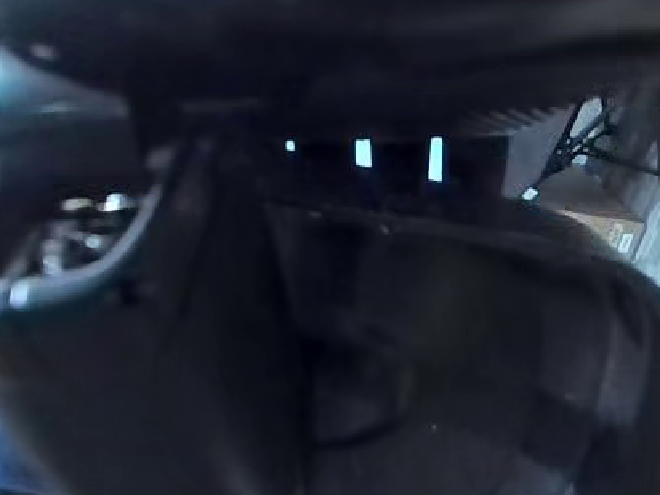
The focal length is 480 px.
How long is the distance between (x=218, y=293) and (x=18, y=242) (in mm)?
24

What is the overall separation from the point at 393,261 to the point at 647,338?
3.7 cm

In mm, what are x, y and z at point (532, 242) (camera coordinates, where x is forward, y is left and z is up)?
(65, -27, 1)

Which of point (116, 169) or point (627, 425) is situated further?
point (627, 425)

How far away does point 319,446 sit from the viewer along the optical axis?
0.071 m

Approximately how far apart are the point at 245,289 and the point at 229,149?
1.6cm

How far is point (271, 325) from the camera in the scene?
6.1 cm

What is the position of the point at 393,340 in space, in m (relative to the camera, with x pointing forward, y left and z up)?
(0.069, -0.009, -0.013)

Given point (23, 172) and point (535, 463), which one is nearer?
point (23, 172)

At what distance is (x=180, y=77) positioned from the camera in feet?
0.154

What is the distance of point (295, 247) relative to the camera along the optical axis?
62mm

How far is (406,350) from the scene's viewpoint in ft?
0.226

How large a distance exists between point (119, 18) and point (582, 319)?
0.222 ft

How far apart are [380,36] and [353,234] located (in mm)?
26

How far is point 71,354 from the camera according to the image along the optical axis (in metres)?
0.047

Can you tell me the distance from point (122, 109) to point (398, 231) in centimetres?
3.5

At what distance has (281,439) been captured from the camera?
65mm

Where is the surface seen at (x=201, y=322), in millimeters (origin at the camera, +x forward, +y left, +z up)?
(50, 13, -8)

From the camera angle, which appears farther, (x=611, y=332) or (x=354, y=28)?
(x=611, y=332)

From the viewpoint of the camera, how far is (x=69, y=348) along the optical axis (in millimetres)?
47

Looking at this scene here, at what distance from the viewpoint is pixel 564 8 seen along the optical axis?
4.3 cm
